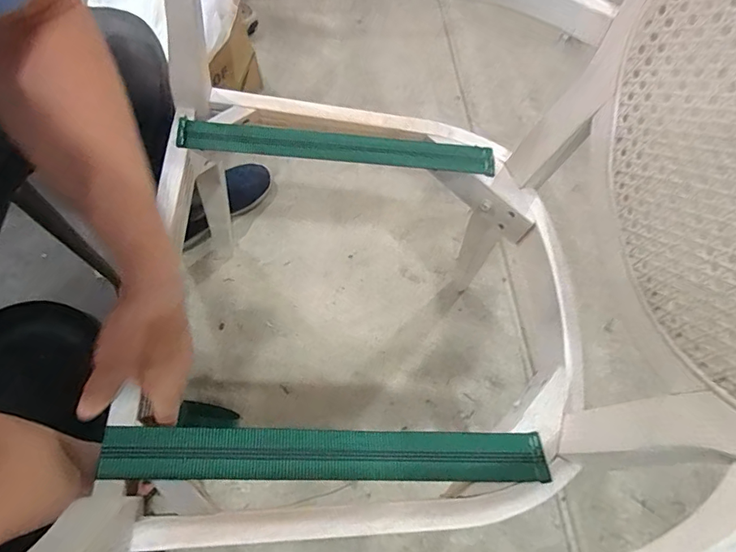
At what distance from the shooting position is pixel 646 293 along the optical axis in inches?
16.15

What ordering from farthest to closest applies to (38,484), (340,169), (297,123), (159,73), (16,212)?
(340,169) → (16,212) → (297,123) → (159,73) → (38,484)

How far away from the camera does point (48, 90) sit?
29.7 centimetres

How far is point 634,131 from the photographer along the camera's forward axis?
437mm

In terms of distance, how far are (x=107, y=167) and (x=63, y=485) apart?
278 mm

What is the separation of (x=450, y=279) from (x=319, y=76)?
707 millimetres

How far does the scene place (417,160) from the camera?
0.580m

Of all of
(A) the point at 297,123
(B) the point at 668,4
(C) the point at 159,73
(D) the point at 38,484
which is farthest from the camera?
(A) the point at 297,123

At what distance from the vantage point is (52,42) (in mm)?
289

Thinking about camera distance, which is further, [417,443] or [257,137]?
[257,137]

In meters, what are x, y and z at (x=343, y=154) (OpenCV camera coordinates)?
(-0.032, -0.152, 0.563)

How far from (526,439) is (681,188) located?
259 mm

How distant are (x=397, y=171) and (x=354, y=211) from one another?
0.166m

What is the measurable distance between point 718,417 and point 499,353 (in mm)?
629

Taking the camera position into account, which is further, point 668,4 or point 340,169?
point 340,169

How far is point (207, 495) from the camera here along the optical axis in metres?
0.378

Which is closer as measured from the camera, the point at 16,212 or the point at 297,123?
the point at 297,123

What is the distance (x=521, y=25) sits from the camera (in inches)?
53.06

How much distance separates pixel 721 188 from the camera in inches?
14.10

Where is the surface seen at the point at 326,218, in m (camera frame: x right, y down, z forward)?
(-0.098, -0.133, 1.034)

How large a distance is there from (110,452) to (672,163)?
53.9cm

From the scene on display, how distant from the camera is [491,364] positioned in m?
0.934

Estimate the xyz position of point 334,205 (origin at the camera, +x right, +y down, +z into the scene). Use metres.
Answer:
(-0.080, -0.166, 1.048)
